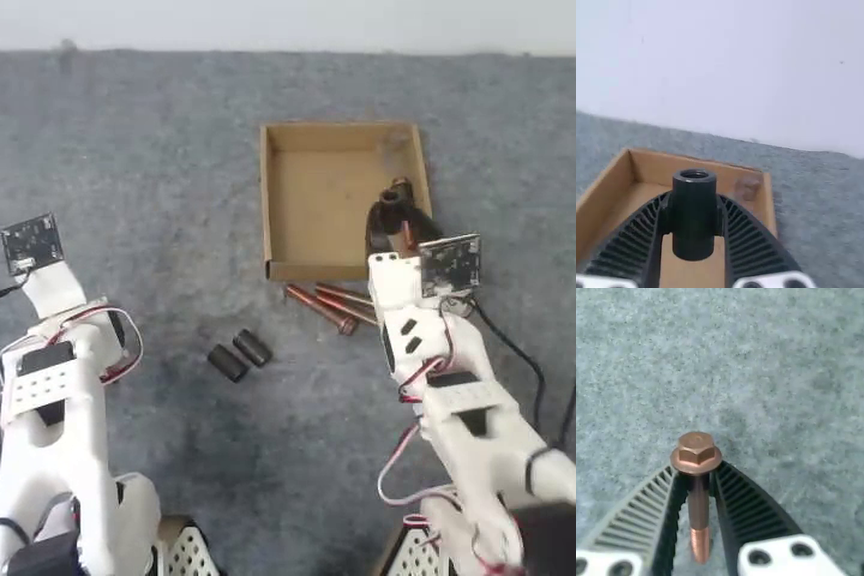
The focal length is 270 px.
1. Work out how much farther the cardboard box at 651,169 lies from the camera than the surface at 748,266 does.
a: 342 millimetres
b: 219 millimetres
b
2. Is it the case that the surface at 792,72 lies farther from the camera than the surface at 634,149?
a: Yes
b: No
a
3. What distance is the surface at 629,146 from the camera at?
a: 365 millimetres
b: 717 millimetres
a
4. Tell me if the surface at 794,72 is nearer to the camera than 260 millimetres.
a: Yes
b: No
b
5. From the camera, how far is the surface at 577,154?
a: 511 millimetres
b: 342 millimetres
b
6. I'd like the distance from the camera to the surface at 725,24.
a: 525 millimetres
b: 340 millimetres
b
